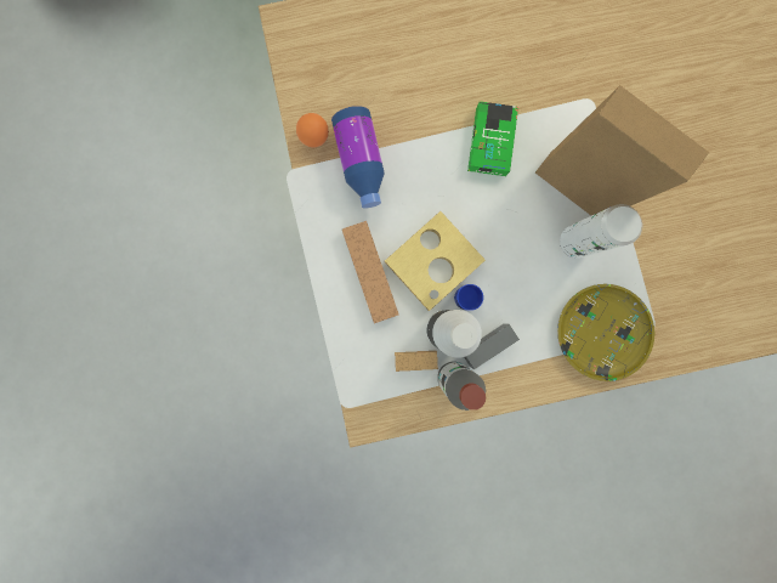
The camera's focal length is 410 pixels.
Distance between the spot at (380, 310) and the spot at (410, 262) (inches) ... 3
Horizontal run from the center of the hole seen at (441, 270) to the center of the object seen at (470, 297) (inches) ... 2
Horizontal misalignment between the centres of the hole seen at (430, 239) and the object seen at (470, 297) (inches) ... 4
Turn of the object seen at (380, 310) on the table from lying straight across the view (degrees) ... 71
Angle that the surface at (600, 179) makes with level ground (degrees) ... 90
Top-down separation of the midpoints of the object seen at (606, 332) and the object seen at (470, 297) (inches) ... 9
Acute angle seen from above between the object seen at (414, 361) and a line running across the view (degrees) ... 3
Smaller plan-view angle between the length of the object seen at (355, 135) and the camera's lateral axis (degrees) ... 77
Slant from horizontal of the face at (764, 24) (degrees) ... 0
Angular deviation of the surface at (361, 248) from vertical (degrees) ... 90
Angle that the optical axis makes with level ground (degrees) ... 87
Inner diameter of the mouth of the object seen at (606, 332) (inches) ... 6
